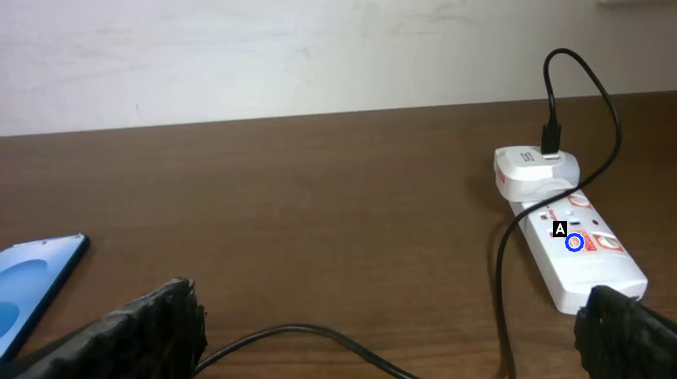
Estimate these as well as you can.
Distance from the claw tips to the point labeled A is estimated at 26.1 cm.
